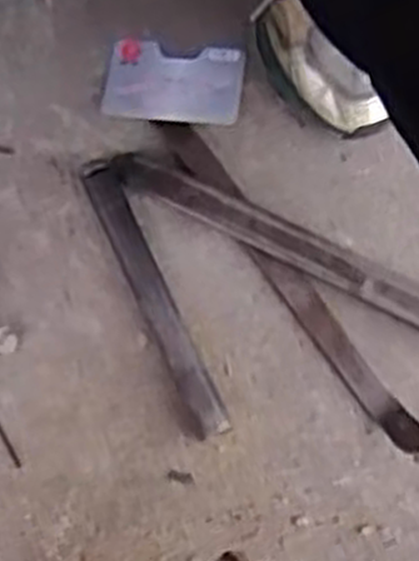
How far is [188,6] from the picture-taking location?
2.121 feet

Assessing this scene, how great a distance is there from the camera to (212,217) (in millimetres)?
600

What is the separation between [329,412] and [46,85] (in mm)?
280

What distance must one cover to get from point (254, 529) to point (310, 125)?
0.251m

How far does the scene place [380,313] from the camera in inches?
22.81

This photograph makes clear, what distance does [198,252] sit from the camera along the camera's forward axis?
60.8cm

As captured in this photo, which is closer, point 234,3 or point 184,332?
point 184,332

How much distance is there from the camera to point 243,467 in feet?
1.874

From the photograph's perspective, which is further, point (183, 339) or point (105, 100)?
point (105, 100)

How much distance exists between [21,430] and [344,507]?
7.76 inches

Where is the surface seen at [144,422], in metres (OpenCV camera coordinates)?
(-0.038, 0.084, 0.585)

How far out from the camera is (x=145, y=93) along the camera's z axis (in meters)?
0.632

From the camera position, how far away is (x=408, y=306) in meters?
0.570

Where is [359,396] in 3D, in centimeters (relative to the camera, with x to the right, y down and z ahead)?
(8.9, 6.8, 57.1)

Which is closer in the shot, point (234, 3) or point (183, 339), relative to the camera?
point (183, 339)

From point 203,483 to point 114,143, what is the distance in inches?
8.70

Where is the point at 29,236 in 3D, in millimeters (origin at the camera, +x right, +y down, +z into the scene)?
(-112, -28, 623)

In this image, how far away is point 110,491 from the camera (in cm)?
57.9

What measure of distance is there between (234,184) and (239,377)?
120mm

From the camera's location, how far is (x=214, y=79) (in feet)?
2.068

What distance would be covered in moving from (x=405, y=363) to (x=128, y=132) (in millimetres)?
228
